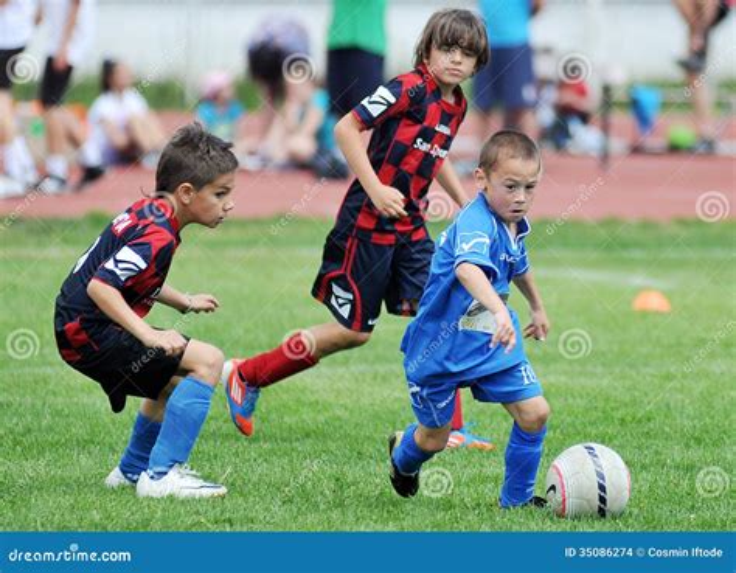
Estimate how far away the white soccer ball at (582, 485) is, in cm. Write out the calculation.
Edges: (544, 481), (631, 481)
Physical size ≈ 30.5 cm
Size in pixels = 631 - 544 = 87 px
Focal length ≈ 1790 px
Distance from the camera = focal length × physical size / size in pixels = 1790 × 30.5 / 87 = 627.5 cm
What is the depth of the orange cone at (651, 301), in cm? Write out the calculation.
Edges: (632, 303), (670, 304)
Physical size ≈ 25.3 cm
Size in pixels = √((670 - 632)² + (304 - 303)²) = 38 px
Distance from the camera = focal length × physical size / size in pixels = 1790 × 25.3 / 38 = 1191.8 cm
